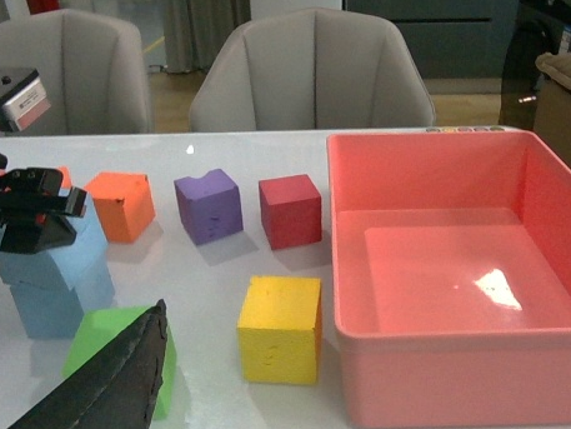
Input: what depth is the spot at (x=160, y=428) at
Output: The camera is 0.389 m from the spot at (x=160, y=428).
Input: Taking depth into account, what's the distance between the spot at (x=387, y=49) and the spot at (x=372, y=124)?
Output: 0.153 m or so.
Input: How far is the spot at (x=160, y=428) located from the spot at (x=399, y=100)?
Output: The distance is about 0.772 m.
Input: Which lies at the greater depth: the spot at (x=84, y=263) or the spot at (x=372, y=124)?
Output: Farther: the spot at (x=372, y=124)
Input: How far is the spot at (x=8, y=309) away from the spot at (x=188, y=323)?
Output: Roughly 0.188 m in a straight line.
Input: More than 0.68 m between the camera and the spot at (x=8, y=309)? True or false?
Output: False
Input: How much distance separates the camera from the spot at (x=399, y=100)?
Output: It's about 0.972 m away.
